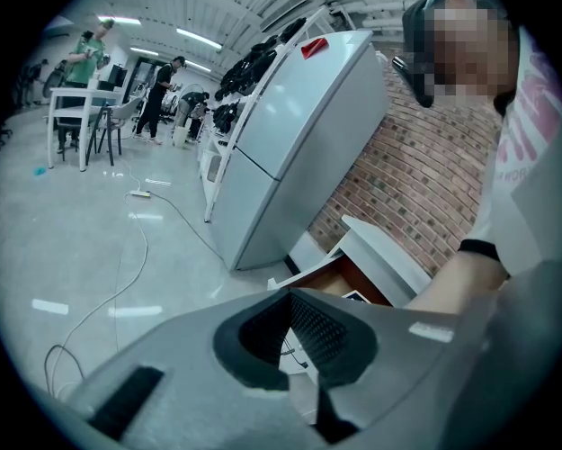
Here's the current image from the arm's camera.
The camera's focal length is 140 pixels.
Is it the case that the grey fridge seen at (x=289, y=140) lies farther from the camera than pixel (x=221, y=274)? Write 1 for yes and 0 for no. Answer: 0
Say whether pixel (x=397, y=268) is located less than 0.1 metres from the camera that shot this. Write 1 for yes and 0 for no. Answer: 0
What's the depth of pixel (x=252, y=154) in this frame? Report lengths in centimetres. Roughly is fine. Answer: 68 centimetres
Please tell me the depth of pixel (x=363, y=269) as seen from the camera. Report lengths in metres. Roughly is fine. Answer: 0.33 metres
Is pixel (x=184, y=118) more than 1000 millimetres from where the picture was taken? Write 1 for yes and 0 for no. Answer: 1
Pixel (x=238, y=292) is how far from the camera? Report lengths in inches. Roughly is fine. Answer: 30 inches
